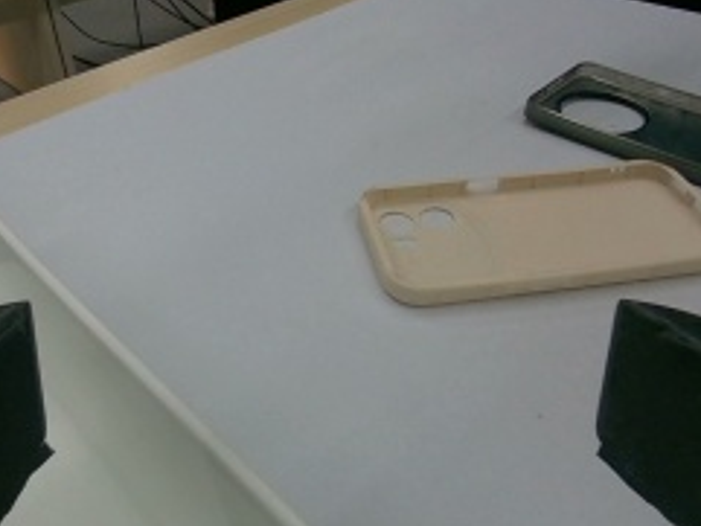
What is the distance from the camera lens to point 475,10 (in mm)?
568

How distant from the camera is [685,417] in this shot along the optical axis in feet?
0.28

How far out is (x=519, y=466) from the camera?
22.4 cm

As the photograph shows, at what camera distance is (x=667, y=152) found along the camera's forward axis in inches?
15.06

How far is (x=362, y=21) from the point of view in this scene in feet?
1.82

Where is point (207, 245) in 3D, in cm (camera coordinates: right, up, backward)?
(-7.2, 0.9, -31.1)

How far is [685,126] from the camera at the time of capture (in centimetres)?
40.8

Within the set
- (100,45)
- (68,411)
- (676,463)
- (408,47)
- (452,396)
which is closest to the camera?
(676,463)

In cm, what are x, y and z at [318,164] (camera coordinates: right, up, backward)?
(-2.0, 5.8, -37.4)

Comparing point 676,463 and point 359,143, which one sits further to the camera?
point 359,143

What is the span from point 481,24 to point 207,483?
500 mm

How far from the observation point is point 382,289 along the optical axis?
0.957 feet

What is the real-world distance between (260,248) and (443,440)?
0.13m

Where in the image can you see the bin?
(91, 414)

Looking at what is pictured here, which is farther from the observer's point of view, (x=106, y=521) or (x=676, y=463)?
(x=106, y=521)

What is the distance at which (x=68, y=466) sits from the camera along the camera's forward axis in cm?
21.1

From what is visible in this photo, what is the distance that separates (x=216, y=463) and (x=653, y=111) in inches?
15.43

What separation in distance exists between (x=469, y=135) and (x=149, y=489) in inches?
11.79
